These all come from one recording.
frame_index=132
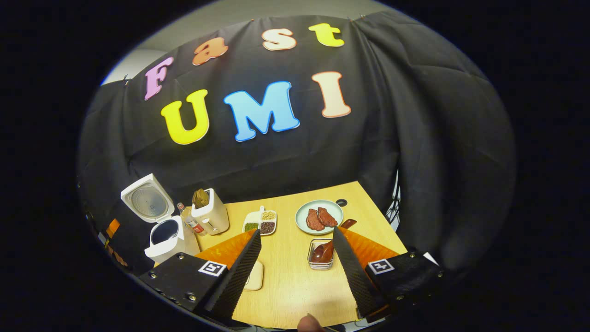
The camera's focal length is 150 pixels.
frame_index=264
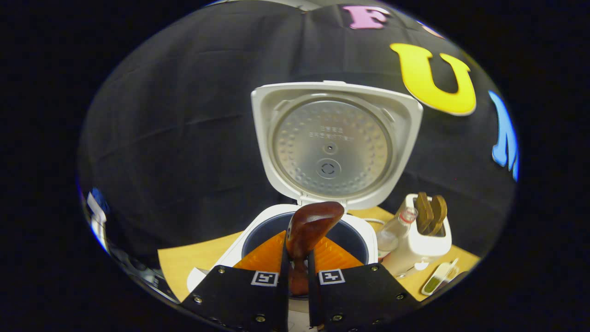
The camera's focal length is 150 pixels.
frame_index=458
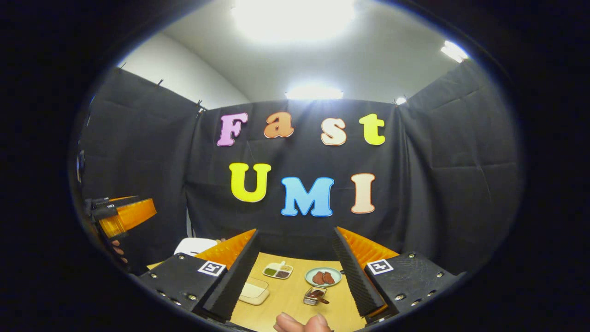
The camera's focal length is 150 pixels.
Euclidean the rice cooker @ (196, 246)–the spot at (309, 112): 51.7 inches
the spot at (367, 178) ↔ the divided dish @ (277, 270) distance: 34.9 inches
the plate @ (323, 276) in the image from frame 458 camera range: 22.6 inches
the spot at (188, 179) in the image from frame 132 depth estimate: 28.6 inches
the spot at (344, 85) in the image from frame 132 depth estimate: 25.9 inches
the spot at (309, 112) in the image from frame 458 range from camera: 43.7 inches
